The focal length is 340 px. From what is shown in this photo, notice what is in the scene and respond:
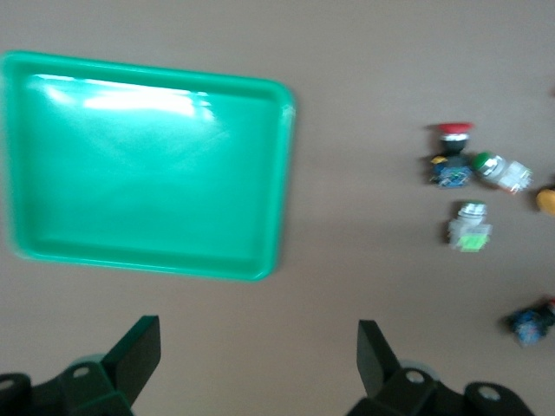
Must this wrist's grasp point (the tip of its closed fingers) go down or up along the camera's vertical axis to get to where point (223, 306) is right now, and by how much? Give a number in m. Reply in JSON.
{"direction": "down", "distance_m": 0.072}

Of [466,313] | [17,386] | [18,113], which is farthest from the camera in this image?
[466,313]

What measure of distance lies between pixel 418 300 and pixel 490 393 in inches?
16.55

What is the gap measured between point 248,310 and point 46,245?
0.931ft

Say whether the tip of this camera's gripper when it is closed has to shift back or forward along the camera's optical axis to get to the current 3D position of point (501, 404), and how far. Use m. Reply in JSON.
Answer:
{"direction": "back", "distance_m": 0.073}

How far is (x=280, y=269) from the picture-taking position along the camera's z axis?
46.6 centimetres

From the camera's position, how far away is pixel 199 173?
43.0 cm

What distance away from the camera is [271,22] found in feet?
1.281

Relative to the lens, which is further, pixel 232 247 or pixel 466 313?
pixel 466 313

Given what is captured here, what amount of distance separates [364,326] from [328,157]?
312 millimetres

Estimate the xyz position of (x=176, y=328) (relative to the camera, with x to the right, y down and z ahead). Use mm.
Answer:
(-150, 168, 483)

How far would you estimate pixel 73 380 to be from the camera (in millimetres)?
99

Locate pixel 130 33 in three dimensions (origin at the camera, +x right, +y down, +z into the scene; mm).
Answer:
(-175, -208, 389)

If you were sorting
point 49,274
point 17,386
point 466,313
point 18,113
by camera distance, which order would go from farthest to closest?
point 466,313 → point 49,274 → point 18,113 → point 17,386

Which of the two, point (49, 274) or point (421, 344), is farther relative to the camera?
point (421, 344)

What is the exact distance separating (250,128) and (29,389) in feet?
1.169

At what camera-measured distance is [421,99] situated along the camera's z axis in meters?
0.416

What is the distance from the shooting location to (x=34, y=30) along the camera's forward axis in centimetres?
38.5

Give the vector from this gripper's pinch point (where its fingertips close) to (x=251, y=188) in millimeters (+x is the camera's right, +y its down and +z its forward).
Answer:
(-27, -92, 272)

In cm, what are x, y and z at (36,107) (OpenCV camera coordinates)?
(-29.6, -12.7, 40.6)

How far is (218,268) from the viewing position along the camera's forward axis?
0.446 m

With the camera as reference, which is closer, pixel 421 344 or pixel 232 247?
pixel 232 247

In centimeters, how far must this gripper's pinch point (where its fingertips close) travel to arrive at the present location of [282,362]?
37.5

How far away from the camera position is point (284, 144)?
403 mm

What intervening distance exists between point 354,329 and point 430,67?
1.206 ft

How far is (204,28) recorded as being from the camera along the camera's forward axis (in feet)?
1.279

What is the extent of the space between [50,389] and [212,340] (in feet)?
1.346
